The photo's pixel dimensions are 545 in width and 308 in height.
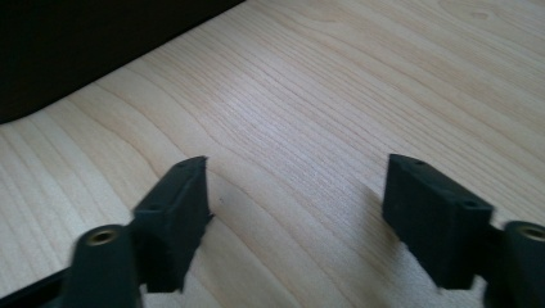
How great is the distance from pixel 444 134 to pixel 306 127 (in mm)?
60

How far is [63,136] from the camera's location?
12.2 centimetres

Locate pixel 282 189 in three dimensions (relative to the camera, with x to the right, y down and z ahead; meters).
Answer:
(0.004, 0.014, 0.109)

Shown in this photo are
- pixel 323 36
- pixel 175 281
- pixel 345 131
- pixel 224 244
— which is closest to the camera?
pixel 175 281

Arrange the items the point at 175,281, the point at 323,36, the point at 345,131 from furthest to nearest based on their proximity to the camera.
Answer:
the point at 323,36, the point at 345,131, the point at 175,281

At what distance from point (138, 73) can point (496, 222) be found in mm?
169

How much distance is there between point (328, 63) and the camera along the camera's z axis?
0.470 feet

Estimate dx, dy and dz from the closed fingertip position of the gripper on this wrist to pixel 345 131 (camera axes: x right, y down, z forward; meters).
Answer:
(0.023, -0.016, 0.010)

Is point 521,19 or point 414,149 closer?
point 414,149

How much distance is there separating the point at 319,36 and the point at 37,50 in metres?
0.130

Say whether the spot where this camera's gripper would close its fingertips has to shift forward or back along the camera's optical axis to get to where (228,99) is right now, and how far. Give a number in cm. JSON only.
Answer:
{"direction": "forward", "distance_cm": 1.9}

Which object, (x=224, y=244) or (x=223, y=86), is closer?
(x=224, y=244)

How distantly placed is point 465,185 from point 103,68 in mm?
170

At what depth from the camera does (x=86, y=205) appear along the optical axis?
4.19 inches

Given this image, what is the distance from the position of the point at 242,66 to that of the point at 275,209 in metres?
0.078

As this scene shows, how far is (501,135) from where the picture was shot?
12.1 centimetres

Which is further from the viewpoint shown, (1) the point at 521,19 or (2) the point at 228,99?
(1) the point at 521,19

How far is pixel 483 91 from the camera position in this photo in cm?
13.4

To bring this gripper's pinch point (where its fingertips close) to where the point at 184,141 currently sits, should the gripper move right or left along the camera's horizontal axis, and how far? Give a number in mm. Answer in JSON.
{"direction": "left", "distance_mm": 47}

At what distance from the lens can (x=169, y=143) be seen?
4.72 inches

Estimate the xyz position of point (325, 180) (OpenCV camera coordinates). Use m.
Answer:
(0.021, 0.011, 0.111)

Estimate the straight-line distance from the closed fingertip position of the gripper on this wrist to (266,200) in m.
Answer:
0.017

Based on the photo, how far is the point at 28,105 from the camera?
0.125 meters

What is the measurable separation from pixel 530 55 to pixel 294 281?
6.59 inches

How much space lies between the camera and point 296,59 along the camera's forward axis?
0.475 feet

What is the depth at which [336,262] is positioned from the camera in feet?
0.314

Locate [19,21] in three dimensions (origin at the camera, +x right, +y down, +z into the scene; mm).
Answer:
(-94, -49, 104)
